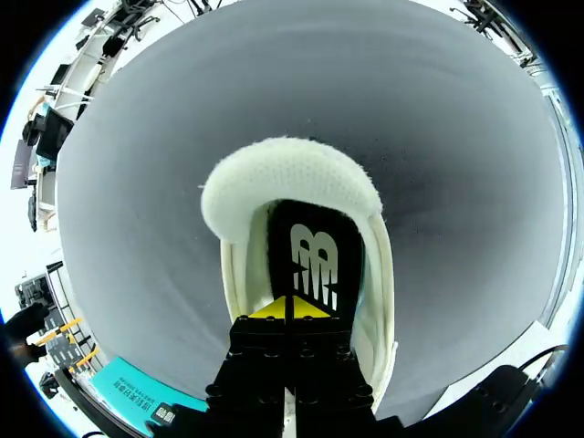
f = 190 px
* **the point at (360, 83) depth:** 13.1 centimeters
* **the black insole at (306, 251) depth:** 11.7 centimeters
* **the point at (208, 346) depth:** 19.0 centimeters
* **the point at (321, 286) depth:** 11.9 centimeters
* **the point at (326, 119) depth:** 14.0 centimeters
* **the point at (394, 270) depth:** 14.9 centimeters
